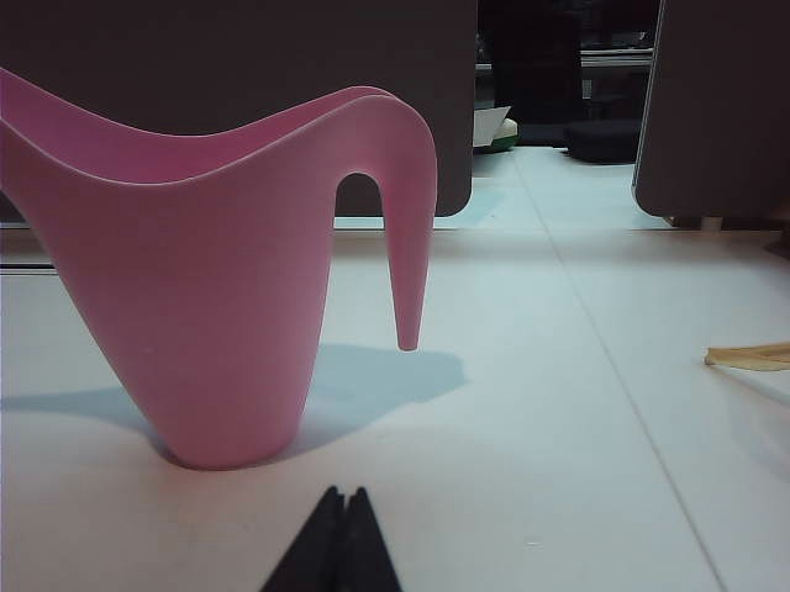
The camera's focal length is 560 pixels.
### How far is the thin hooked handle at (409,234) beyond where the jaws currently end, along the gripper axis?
0.23 m.

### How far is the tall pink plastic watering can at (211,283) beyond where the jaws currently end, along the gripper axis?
0.17 m.

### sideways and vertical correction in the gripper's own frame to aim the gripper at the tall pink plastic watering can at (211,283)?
Left 0.08 m, down 0.05 m.

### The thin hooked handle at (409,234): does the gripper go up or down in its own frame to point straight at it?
Down.

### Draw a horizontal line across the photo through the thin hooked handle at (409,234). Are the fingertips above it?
No.

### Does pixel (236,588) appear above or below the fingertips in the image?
Below.

